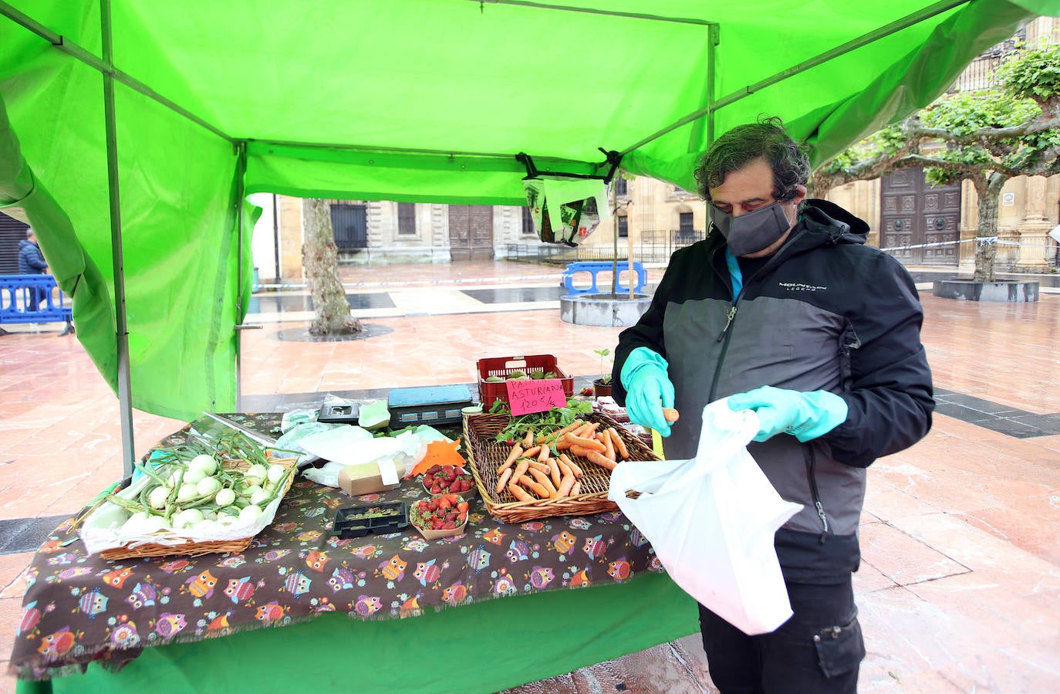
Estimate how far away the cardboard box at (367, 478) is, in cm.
238.9
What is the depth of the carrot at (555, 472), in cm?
233.2
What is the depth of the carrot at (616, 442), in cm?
259.2
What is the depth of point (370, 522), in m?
2.053
